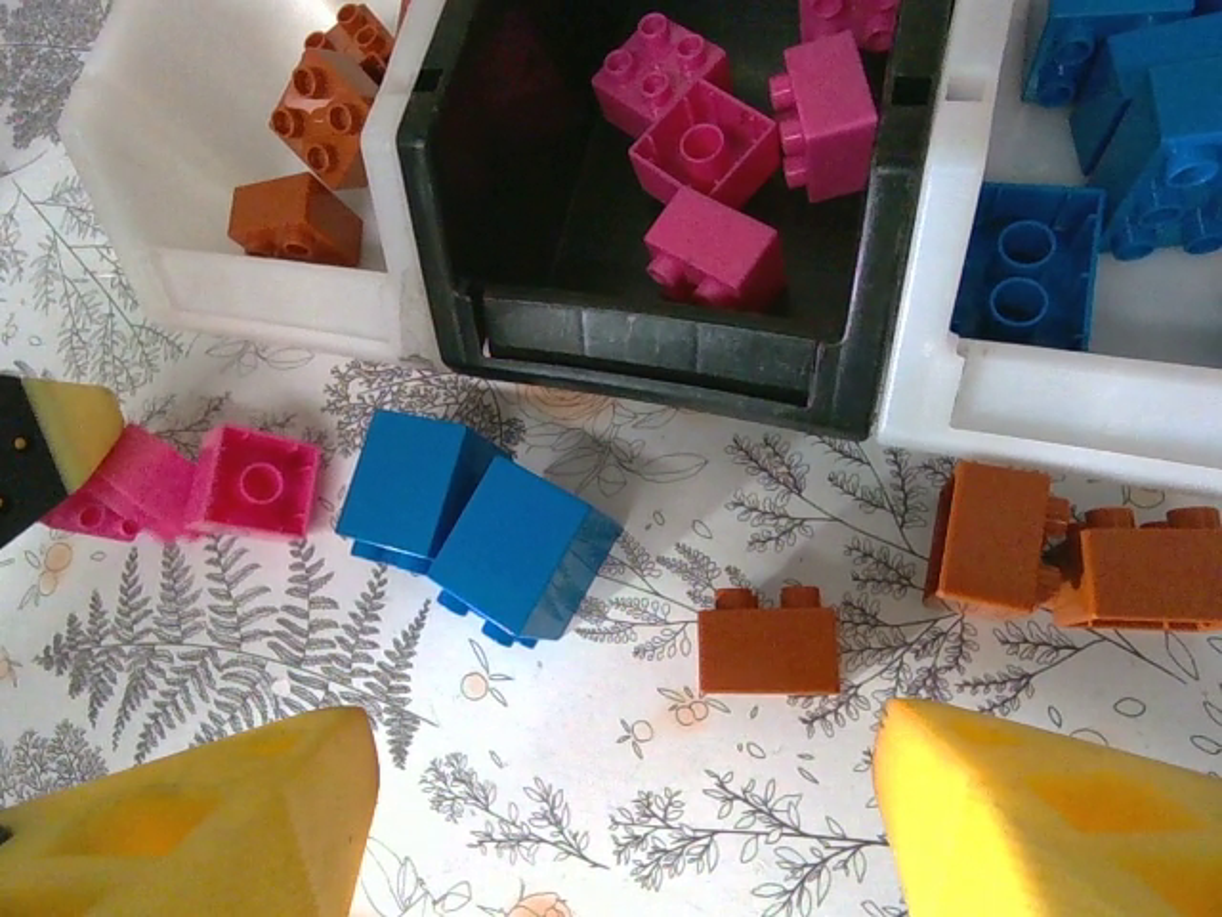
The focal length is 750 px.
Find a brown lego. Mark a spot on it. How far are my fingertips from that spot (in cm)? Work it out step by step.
Where the fingertips would meet: at (626, 742), depth ≈ 9.3 cm
Brown lego: at (768, 640), depth ≈ 17.1 cm
Ahead = object depth - fingertip depth = 17.1 - 9.3 = 7.8 cm
Right of the fingertips ≈ 3.4 cm
Down from the fingertips ≈ 0.6 cm
Distance = sqrt(ahead^2 + right^2 + down^2) = sqrt(7.8^2 + 3.4^2 + 0.6^2) = 8.5 cm
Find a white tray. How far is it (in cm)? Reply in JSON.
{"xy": [1070, 402], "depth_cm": 15.8}
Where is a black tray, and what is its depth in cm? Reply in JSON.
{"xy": [650, 352], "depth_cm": 19.2}
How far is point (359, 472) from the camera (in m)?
0.214
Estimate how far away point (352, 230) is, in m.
0.265
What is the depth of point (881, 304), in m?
0.159
